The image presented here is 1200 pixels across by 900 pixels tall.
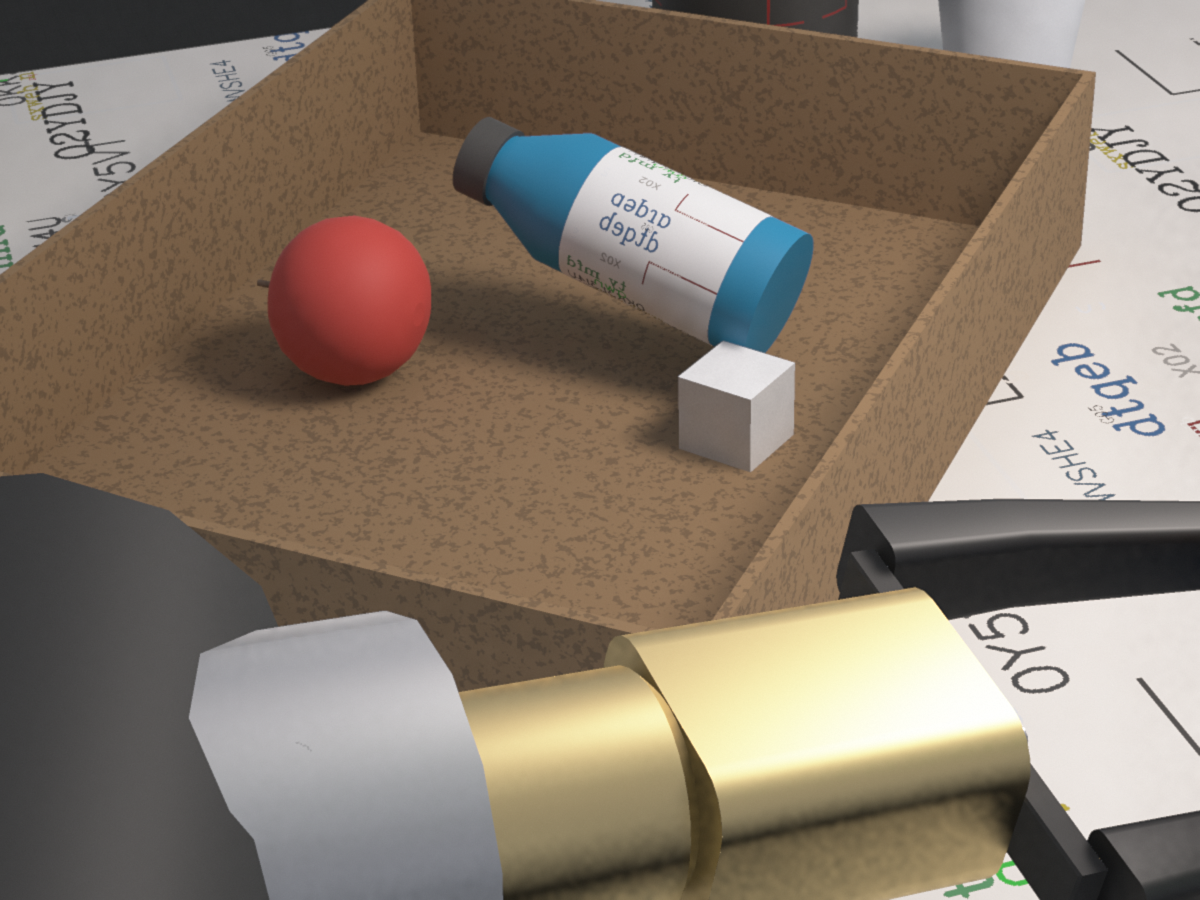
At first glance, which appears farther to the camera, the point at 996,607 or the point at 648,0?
the point at 648,0

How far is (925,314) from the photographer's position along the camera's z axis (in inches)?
31.42

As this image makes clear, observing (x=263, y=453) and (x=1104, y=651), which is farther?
(x=263, y=453)

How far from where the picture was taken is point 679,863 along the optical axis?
40.2cm

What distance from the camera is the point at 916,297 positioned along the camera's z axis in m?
0.957

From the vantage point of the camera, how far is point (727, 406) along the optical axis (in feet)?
2.778

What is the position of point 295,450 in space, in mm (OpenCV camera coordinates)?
(-107, 0, 875)

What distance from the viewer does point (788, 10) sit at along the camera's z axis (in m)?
1.036

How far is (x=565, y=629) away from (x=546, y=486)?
188 mm

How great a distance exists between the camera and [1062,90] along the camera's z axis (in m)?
0.961

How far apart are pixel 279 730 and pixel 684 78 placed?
0.692m

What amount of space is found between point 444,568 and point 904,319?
0.230 m

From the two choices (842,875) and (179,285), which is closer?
(842,875)

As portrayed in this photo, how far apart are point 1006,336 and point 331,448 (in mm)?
247

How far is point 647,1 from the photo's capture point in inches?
48.30

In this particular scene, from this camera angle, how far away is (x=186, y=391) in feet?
2.990

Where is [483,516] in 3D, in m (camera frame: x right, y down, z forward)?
(-0.039, 0.022, 0.836)

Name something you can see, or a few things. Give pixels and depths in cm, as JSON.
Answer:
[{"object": "bottle", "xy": [640, 232], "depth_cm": 87.1}]
